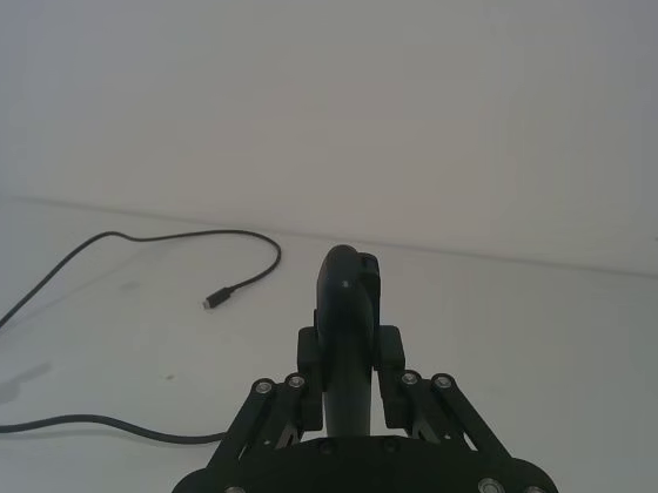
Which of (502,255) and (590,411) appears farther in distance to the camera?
(502,255)

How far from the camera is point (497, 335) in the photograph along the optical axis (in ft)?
1.559

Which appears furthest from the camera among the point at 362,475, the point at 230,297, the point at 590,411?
the point at 230,297

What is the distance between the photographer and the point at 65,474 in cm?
31.8

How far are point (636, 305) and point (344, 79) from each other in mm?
443

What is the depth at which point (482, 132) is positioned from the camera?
57.3 centimetres

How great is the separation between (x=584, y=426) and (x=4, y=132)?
0.895m

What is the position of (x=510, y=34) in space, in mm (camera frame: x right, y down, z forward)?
(203, -237, 514)

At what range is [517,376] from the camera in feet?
1.375

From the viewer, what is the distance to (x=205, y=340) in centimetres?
45.2

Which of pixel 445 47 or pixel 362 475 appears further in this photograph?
pixel 445 47

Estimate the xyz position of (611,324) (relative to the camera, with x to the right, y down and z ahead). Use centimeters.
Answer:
(30.8, 8.5, 49.8)

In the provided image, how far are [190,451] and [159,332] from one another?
0.506 feet

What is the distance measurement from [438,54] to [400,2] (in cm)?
7.3

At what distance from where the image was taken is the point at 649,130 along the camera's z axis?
527mm

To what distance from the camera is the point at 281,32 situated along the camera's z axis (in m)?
0.572

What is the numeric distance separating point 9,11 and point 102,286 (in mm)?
435

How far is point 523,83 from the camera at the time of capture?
53.6 cm

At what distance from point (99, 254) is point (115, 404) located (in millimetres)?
277

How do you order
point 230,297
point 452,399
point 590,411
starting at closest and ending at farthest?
point 452,399
point 590,411
point 230,297

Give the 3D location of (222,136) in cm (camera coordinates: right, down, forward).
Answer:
(-15.2, -15.7, 66.2)

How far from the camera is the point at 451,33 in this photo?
52.7cm
